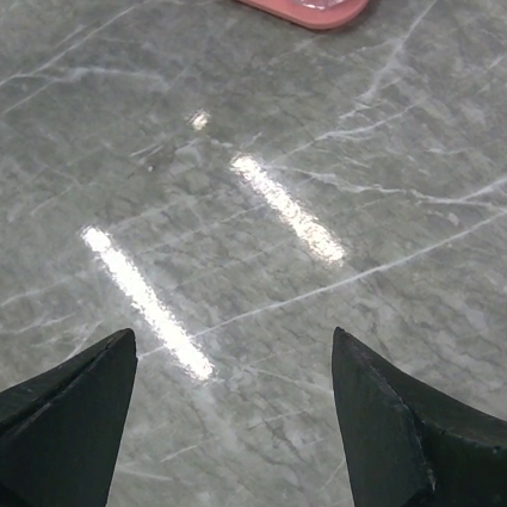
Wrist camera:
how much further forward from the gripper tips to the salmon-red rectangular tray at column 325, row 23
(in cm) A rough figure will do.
29 centimetres.
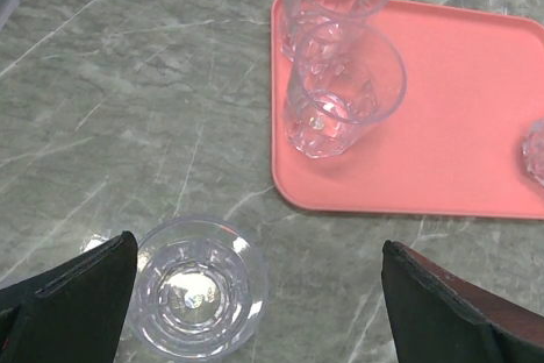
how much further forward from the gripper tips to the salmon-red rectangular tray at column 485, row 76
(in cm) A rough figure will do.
30 centimetres.
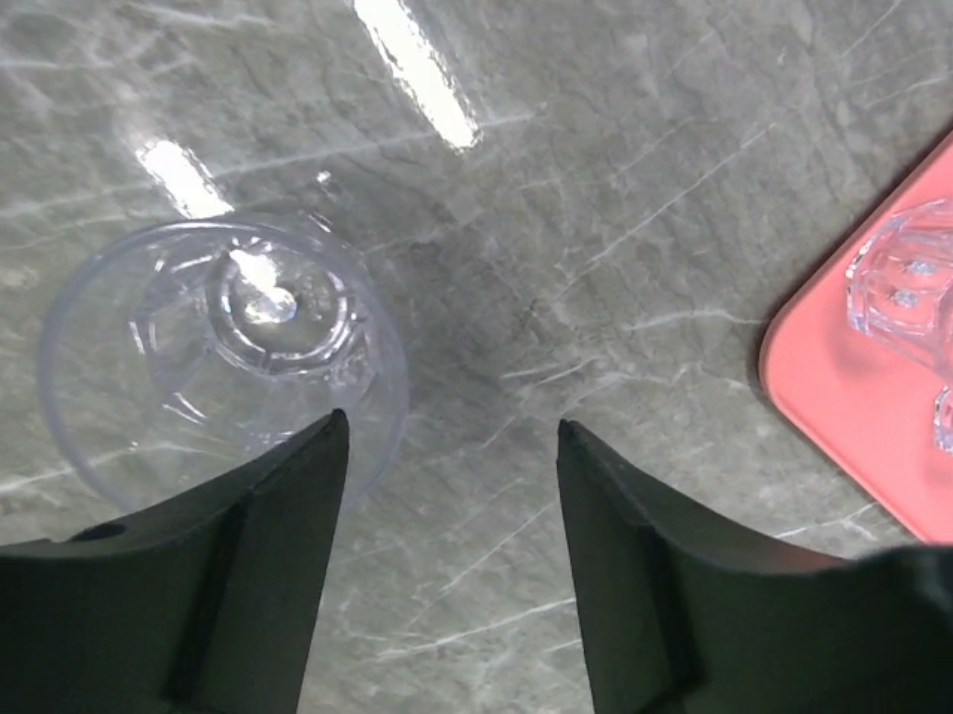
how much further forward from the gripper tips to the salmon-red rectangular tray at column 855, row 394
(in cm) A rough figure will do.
8 centimetres.
